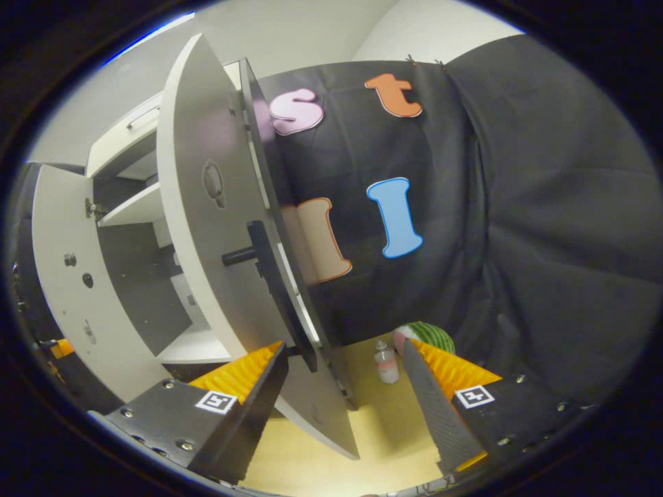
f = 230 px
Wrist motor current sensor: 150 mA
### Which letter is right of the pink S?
an orange letter t

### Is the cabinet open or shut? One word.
Open

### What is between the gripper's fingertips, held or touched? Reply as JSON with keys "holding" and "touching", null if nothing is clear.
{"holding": null, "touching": null}

### Compute the depth of the small bottle at (386, 362) in camera coordinates. Answer in m.
0.481 m

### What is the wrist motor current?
150 mA

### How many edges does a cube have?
12 edges

